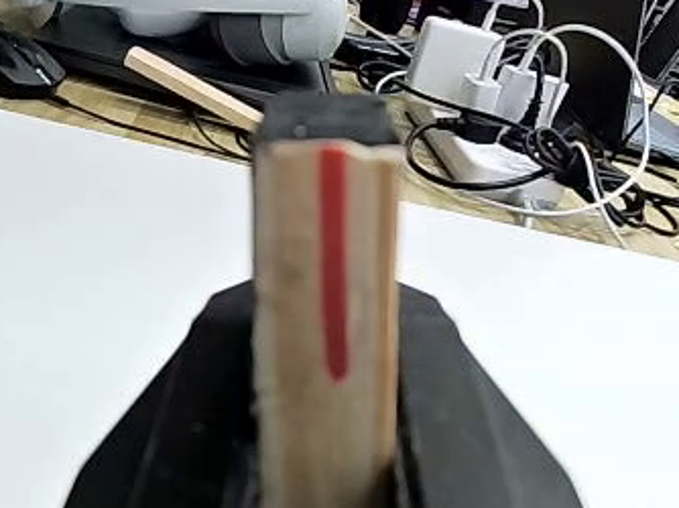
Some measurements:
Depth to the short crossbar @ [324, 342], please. ~5.6 centimeters
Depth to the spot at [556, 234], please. ~51.7 centimeters
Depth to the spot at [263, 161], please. ~5.5 centimeters
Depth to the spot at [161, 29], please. ~55.6 centimeters
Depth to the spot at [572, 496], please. ~5.7 centimeters
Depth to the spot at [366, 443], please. ~5.9 centimeters
